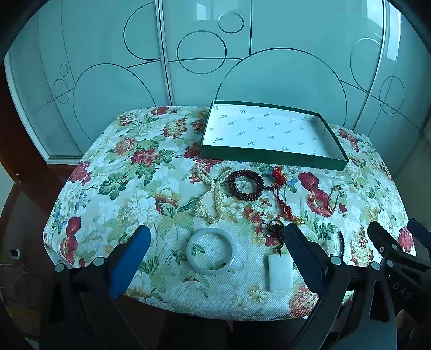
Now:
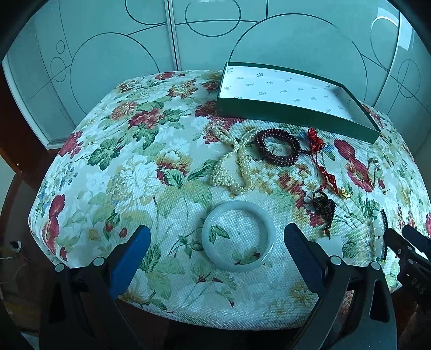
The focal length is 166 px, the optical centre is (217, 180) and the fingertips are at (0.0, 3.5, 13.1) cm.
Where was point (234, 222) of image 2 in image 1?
[208, 242]
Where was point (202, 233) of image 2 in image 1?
[186, 249]
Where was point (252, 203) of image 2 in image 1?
[222, 230]
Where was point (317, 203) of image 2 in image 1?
[271, 229]
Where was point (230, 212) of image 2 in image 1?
[206, 235]
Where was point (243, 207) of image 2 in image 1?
[215, 232]
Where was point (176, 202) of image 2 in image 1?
[169, 227]
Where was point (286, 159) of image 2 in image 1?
[250, 196]
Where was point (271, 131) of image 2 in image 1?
[241, 172]
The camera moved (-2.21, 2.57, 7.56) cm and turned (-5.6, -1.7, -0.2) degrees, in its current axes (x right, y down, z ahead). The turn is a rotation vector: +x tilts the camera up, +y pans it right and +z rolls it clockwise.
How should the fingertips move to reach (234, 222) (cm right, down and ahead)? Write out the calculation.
Match in image 1: (208, 242)
Lens distortion: small
With the camera's turn undone = (208, 242) rotated by (5.6, 1.7, 0.2) degrees = (213, 224)
Disparity in x = 213 − 234 = -21 px
Pixels from centre = 213 − 217 = -4 px
Depth = (focal length × move right − pixels from centre × move ahead) / disparity = (166 × (-2.21) − (-4) × 7.56) / (-21) = (-366.86 − (-30.24)) / (-21) = -336.62 / (-21) = 16.0 cm
Right of the camera ≈ 1.7 cm
Down from the camera ≈ 4.2 cm
Offset = (right, down, depth) − fingertips = (1.7, 4.2, 16.0) − (0.0, 3.5, 13.1) = (1.7, 0.7, 2.9) cm
Between the fingers? no
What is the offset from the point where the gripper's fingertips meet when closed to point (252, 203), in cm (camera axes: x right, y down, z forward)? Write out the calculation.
Match in image 1: (222, 230)
Lens distortion: too large to triangulate
Depth ≈ 16.3 cm
Right of the camera ≈ 3.6 cm
Down from the camera ≈ 2.4 cm
Offset = (right, down, depth) − fingertips = (3.6, 2.4, 16.3) − (0.0, 3.5, 13.1) = (3.6, -1.1, 3.2) cm
Between the fingers? no
